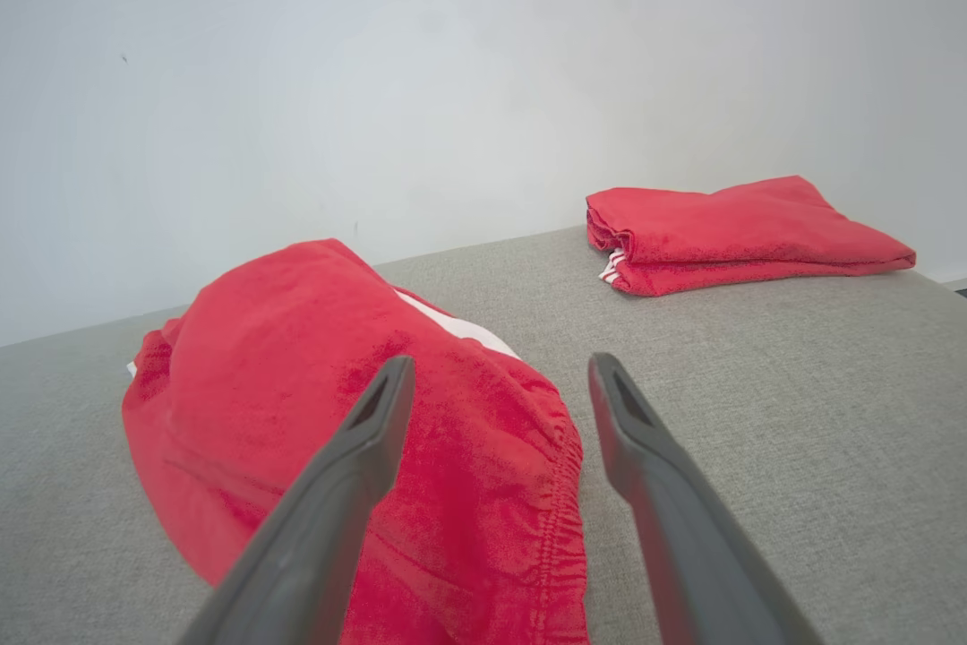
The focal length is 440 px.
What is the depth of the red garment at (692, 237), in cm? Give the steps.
Physical span ≈ 20.3 cm
Edge pixels: (594, 244), (866, 226)
Span in pixels = √((866 − 594)² + (244 − 226)²) = 273 px
Depth = focal length × physical span / span in pixels = 440 × 20.3 / 273 = 32.7 cm
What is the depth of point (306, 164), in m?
0.542
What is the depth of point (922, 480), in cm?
17.0
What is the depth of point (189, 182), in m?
0.537
